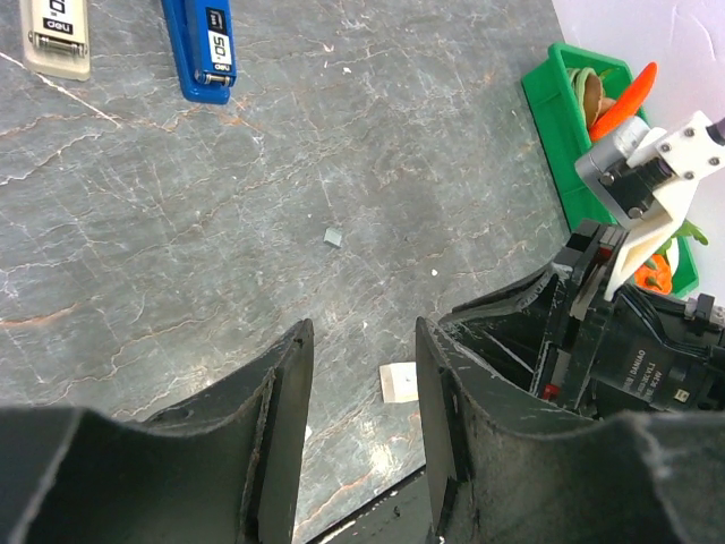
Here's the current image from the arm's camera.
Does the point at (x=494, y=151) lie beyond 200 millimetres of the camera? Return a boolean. true
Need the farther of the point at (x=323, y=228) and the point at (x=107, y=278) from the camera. the point at (x=323, y=228)
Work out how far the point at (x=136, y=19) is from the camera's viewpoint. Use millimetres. 297 millimetres
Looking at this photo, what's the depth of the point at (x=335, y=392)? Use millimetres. 328 millimetres
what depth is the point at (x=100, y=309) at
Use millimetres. 248 millimetres
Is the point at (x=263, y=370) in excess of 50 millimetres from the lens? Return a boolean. true
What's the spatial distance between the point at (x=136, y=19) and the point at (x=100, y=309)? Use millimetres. 198 millimetres
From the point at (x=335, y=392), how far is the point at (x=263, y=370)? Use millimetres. 236 millimetres
